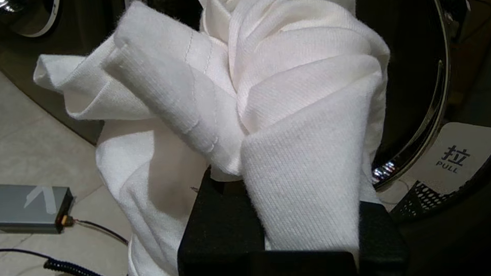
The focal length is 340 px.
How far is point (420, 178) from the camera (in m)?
0.381
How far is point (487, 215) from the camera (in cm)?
37.5
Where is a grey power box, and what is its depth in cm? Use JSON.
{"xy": [5, 208], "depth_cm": 76.0}
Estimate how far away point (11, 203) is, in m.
0.771
